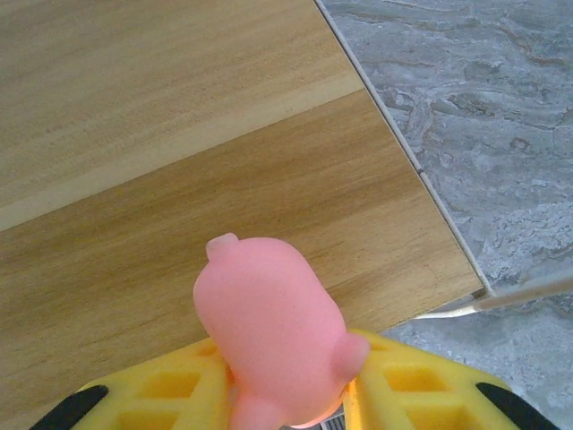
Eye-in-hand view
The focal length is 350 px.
Which of the two, pixel (142, 374) or pixel (94, 59), is further from the camera? Tell me briefly. Pixel (94, 59), I'd say.
Given pixel (69, 116) and pixel (431, 385), return the one closer to the camera. Tell me briefly. Pixel (431, 385), by the look of it.
What distance is pixel (179, 311) from the camera at? Report lengths in millimetres. Tell me briefly. 107 mm.
is pixel (263, 43) nearer to camera compared to pixel (40, 282)
Yes or no? No.
